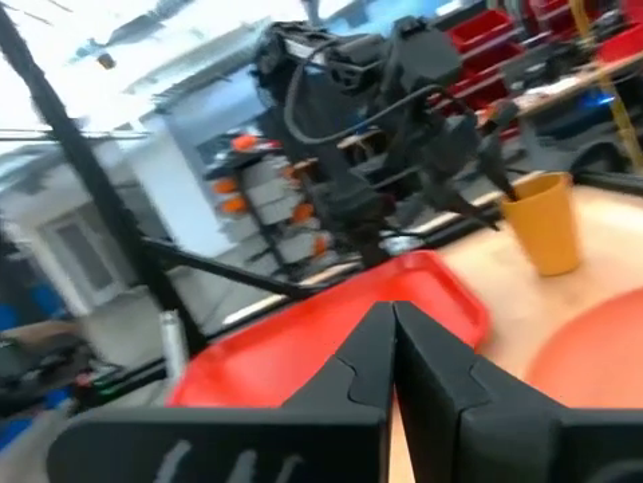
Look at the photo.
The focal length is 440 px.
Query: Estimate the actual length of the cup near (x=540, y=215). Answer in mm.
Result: 116 millimetres
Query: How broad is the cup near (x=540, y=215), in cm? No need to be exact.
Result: 7 centimetres
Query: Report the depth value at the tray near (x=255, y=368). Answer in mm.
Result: 623 millimetres
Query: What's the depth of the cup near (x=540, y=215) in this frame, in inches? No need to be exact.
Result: 18 inches
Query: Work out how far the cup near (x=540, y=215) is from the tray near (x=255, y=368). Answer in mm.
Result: 429 millimetres
